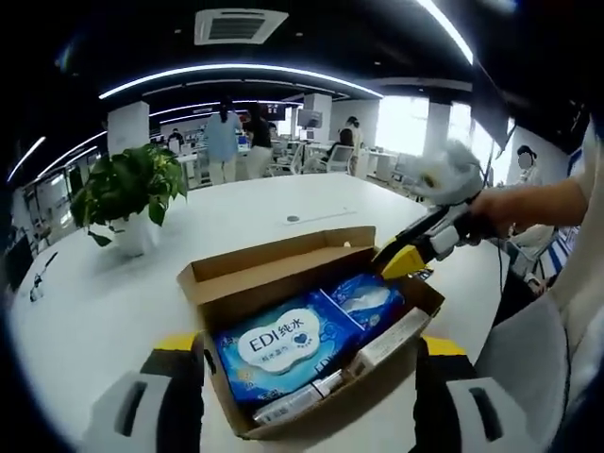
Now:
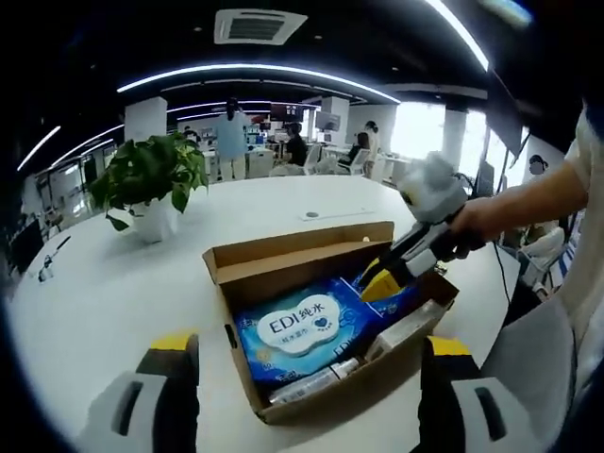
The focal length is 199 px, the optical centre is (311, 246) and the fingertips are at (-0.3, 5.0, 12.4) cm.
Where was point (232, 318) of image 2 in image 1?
[212, 339]
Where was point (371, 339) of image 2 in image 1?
[352, 354]
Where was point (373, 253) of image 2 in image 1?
[354, 262]
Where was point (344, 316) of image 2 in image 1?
[324, 330]
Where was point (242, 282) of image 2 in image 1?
[220, 301]
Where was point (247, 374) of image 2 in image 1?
[228, 396]
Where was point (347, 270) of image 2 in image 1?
[327, 281]
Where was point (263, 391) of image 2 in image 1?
[247, 409]
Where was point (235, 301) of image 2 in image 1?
[214, 320]
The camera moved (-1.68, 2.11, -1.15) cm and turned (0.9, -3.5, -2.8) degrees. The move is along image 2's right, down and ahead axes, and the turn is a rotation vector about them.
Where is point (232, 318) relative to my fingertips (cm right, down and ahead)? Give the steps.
Match in image 1: (212, 339)
Lens distortion: too large to triangulate
Depth ≈ 22.2 cm
Right of the camera ≈ -9.8 cm
Down from the camera ≈ 8.9 cm
Offset = (right, down, depth) - fingertips = (-9.8, 8.9, 22.2) - (-0.3, 5.0, 12.4) = (-9.5, 3.9, 9.8) cm
If I closed now, would that point be between the fingertips? no
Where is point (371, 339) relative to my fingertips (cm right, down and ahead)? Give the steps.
Match in image 1: (352, 354)
Lens distortion: too large to triangulate
Depth ≈ 23.7 cm
Right of the camera ≈ 8.0 cm
Down from the camera ≈ 12.4 cm
Offset = (right, down, depth) - fingertips = (8.0, 12.4, 23.7) - (-0.3, 5.0, 12.4) = (8.3, 7.4, 11.3) cm
If I closed now, would that point be between the fingertips? no
